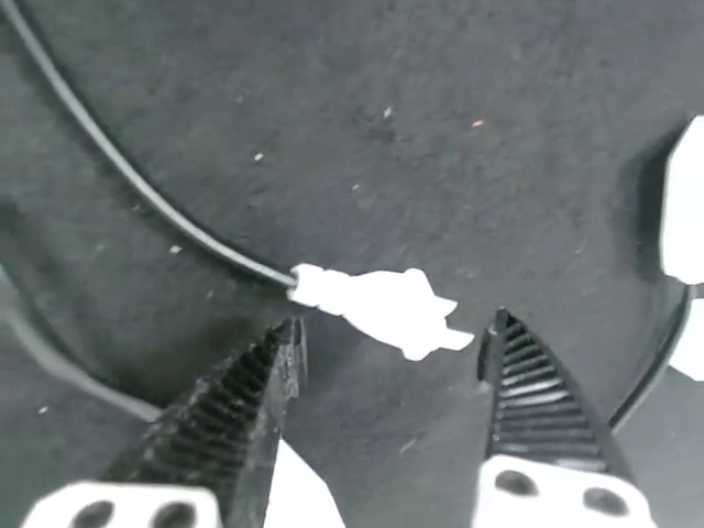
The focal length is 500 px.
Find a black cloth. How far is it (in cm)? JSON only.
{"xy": [462, 99], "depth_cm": 13.1}
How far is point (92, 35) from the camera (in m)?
0.089
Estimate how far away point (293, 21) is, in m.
0.103
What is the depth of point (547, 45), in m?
0.135
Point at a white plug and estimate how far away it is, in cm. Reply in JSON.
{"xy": [380, 307], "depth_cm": 15.0}
